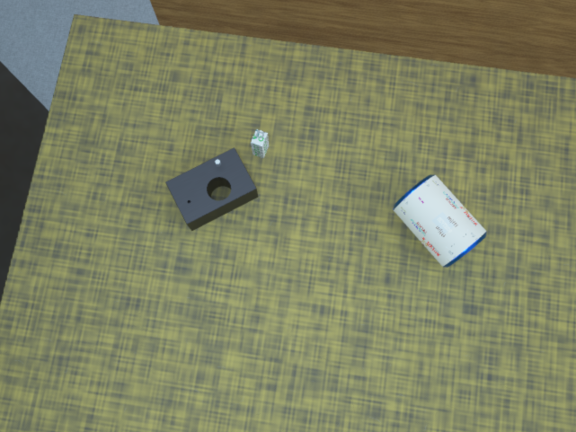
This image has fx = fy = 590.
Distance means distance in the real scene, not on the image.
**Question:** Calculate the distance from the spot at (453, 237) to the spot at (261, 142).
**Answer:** ~28.6 centimeters

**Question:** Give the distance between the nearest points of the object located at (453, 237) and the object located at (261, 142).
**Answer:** ~19.8 centimeters

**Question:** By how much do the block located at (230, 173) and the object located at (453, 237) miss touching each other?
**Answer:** ~19.0 centimeters

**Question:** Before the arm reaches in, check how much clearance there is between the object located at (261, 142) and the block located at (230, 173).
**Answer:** ~2.3 centimeters

